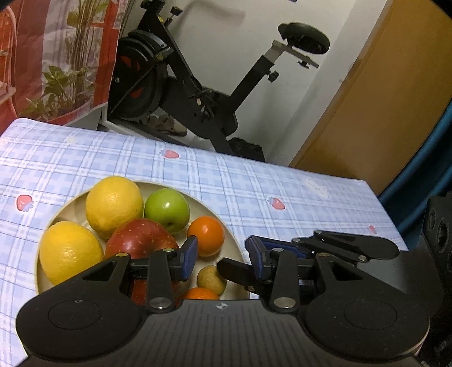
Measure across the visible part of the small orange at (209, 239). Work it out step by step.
Real size ~ 3.6 cm
Opposite edges: (197, 218), (217, 252)
Size in the image = sqrt((217 - 197)**2 + (252 - 218)**2) = 39 px
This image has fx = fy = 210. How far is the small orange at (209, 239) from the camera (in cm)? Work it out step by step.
Depth = focal length * real size / size in the image = 210 * 3.6 / 39 = 19.4 cm
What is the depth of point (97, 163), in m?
0.245
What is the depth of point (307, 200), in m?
0.355
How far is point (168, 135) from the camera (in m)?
1.156
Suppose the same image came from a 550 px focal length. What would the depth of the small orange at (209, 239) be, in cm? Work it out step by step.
Depth = focal length * real size / size in the image = 550 * 3.6 / 39 = 50.8 cm
